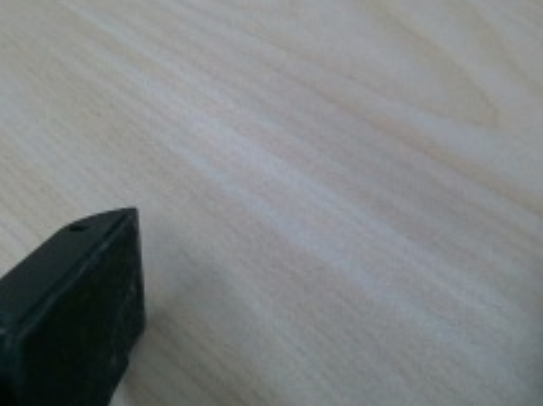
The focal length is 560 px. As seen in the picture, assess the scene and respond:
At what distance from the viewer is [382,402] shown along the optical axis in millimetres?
95

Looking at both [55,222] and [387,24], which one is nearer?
[55,222]

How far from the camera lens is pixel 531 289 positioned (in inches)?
4.03

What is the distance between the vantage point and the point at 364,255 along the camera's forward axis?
0.354 ft

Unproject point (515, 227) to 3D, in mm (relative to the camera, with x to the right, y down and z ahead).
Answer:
(49, 5, 109)

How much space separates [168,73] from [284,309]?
0.06m

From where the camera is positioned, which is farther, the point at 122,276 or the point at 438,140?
the point at 438,140

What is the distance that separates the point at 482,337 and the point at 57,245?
0.238 ft

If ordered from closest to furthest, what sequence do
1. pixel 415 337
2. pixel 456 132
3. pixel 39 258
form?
pixel 39 258 < pixel 415 337 < pixel 456 132

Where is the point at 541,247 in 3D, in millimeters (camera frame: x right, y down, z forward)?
(53, 9, 106)

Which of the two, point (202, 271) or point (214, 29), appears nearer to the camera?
point (202, 271)

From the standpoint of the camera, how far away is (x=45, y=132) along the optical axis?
0.13 metres

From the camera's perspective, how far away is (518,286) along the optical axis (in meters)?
0.10

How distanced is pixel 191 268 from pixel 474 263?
0.179 feet

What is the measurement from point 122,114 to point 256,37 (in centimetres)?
3.7

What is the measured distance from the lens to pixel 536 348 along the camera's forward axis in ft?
0.32

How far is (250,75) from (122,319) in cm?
6.9

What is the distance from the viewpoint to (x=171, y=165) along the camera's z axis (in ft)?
0.39

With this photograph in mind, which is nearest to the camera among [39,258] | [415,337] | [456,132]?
[39,258]

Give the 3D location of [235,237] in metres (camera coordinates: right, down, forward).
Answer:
(-0.007, 0.007, 0.111)

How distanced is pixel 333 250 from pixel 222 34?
63 millimetres

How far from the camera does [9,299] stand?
0.205 ft

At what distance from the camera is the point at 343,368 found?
9.8cm
